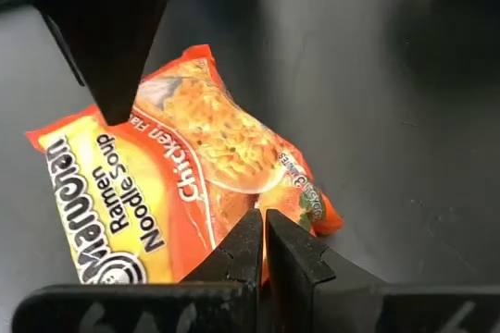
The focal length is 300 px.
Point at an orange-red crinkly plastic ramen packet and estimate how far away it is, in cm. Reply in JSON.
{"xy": [160, 177], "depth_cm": 13.9}
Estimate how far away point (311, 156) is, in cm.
16.0
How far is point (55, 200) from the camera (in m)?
0.186
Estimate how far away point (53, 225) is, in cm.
17.8
